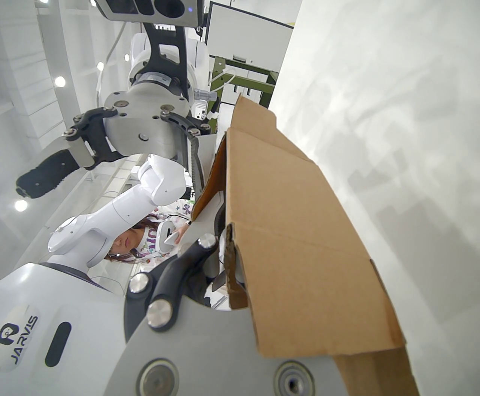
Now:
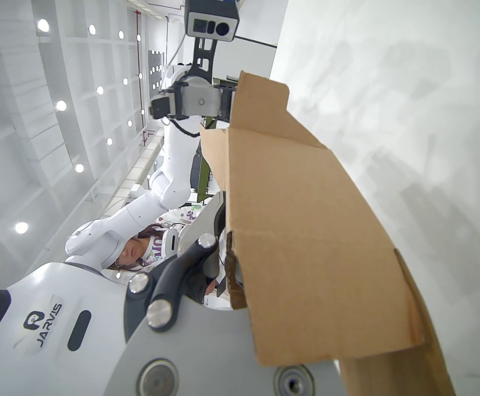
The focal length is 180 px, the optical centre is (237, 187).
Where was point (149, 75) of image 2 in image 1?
hidden
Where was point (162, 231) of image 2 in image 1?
[157, 223]
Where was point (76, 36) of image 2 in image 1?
[76, 8]
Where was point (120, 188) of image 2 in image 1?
[120, 169]
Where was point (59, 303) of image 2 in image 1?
[35, 315]
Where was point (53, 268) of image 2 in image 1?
[32, 270]
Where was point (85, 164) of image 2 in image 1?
hidden
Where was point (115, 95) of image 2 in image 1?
[116, 72]
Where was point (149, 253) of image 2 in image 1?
[144, 245]
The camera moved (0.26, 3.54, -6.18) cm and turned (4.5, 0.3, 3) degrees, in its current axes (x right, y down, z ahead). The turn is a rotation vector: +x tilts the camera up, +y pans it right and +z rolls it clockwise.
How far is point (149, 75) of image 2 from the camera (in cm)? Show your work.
Match in image 1: hidden, so can't triangulate
Depth by eye ≈ 583.1 cm
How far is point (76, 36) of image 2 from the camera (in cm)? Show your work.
Match in image 1: (76, 8)
Lens distortion: too large to triangulate
Depth by eye ≈ 358.0 cm
